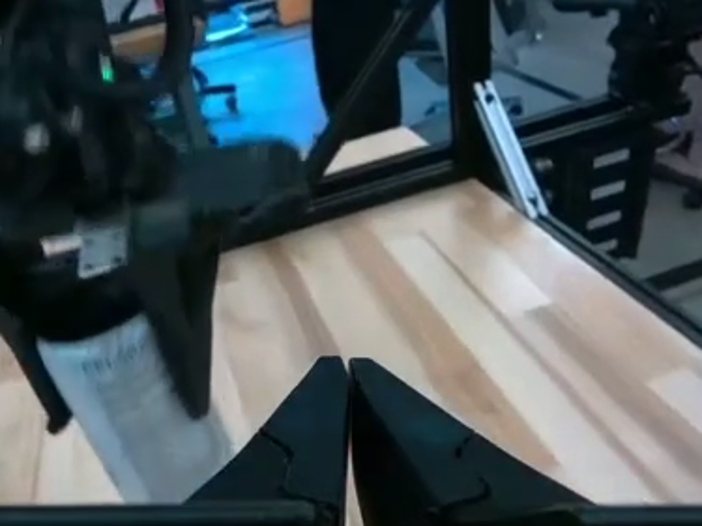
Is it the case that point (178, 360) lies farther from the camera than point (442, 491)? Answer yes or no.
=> yes
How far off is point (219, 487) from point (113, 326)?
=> 7.0 inches
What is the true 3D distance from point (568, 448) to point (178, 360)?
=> 10.9 inches
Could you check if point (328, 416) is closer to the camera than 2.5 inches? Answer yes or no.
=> no
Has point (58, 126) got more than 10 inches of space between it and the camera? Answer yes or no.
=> no
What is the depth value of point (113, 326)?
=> 8.7 inches
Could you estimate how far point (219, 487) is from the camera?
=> 2.4 inches
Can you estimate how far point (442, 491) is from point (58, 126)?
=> 6.7 inches
